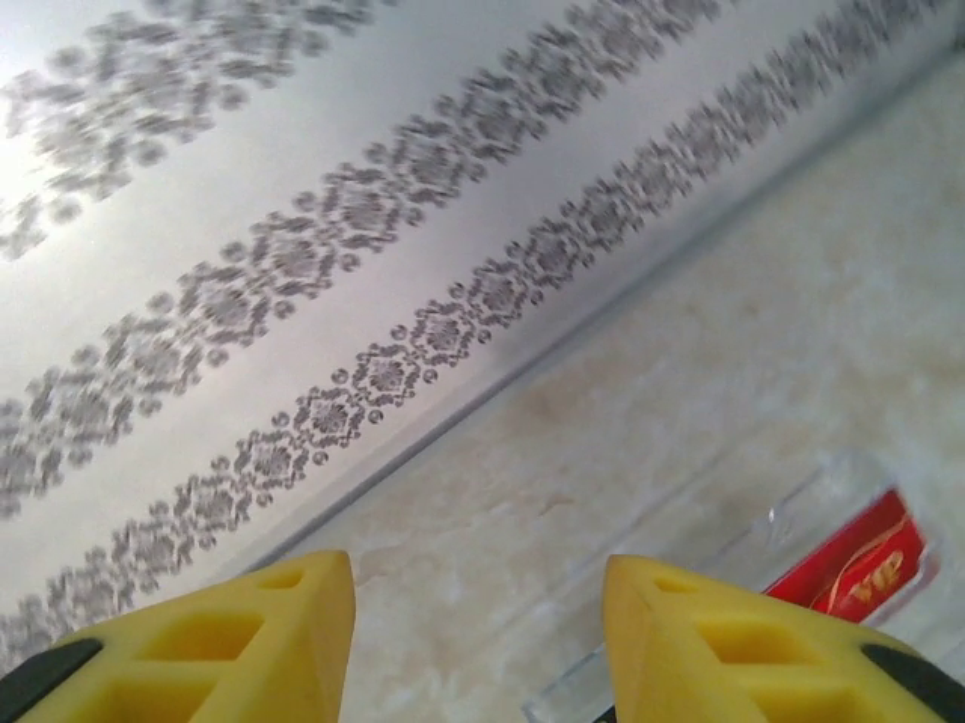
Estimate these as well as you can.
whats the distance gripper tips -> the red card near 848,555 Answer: 24.6 centimeters.
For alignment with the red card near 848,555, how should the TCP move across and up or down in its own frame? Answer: Right: 16.8 centimeters, down: 12.1 centimeters.
